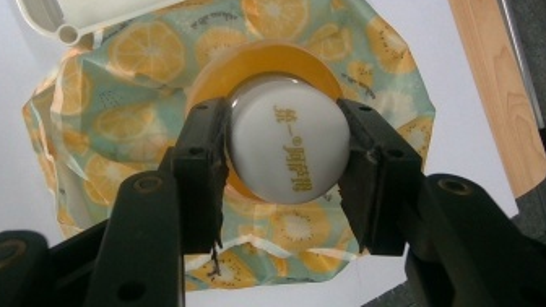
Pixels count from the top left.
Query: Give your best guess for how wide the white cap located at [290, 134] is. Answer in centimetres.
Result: 3.1
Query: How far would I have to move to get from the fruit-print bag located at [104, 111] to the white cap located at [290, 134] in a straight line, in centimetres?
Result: 20.8
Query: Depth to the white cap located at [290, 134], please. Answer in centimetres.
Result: 8.8
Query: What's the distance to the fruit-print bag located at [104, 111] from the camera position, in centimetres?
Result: 26.2
